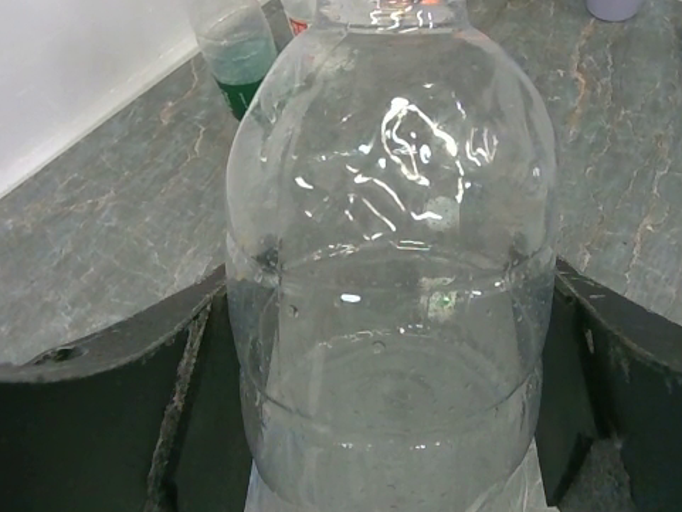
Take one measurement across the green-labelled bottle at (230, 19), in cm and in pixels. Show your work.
Actual size ≈ 6.0 cm
Edge pixels: (196, 35), (259, 7)
Size in the image = √((259 − 196)² + (35 − 7)²) = 69 px
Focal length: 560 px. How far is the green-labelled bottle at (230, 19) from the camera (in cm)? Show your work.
Distance from the camera = focal length × actual size ÷ size in the image = 560 × 6.0 ÷ 69 = 48.7 cm
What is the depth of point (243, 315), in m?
0.089
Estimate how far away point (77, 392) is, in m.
0.056
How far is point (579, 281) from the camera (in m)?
0.112
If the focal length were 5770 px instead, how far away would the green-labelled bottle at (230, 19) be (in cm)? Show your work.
Distance from the camera = focal length × actual size ÷ size in the image = 5770 × 6.0 ÷ 69 = 501.7 cm
